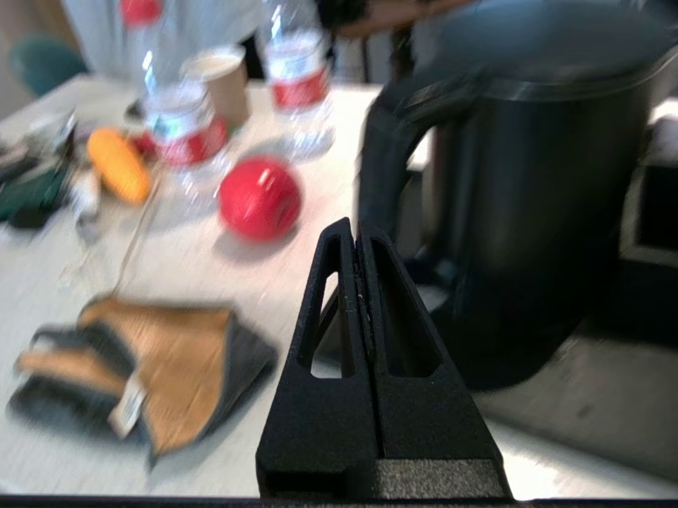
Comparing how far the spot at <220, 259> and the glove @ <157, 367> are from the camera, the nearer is the glove @ <157, 367>.
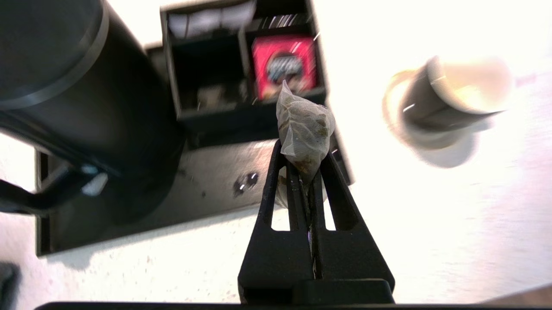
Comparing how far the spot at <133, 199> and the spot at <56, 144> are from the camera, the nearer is the spot at <56, 144>.
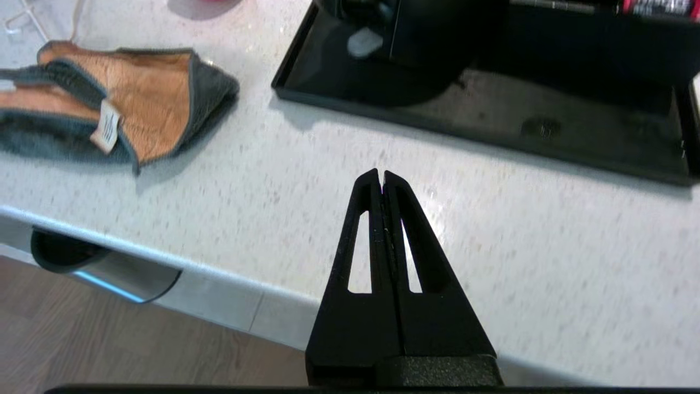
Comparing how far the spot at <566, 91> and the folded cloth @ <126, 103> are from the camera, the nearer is the folded cloth @ <126, 103>.
